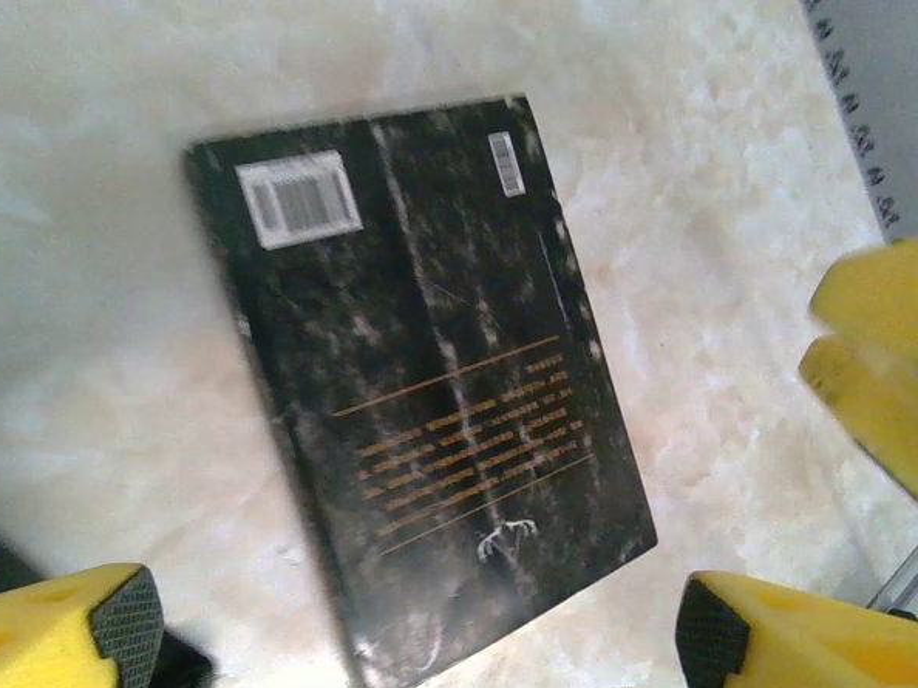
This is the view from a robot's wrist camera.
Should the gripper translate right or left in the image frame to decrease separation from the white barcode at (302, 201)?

left

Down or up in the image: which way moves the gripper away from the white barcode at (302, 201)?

down

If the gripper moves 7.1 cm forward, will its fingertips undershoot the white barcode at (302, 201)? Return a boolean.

true

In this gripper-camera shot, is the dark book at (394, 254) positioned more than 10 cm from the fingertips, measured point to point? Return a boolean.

true

